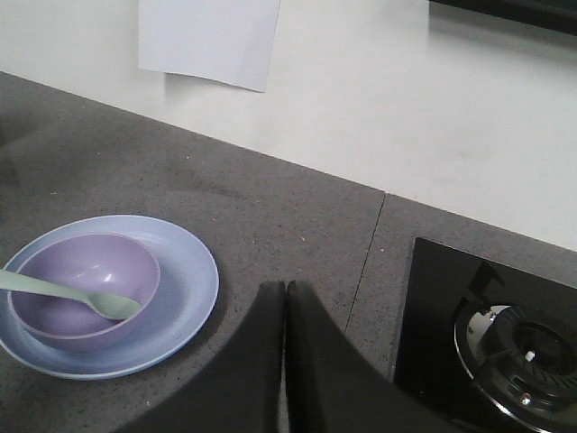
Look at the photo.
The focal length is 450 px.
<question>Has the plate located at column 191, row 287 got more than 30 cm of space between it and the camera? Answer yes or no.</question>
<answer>yes</answer>
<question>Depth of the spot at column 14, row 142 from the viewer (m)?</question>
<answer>0.687 m</answer>
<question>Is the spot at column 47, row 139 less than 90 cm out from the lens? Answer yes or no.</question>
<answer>yes</answer>
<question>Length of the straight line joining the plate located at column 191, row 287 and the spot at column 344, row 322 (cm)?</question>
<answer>17.5 cm</answer>
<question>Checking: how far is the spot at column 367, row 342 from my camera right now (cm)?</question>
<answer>48.0 cm</answer>
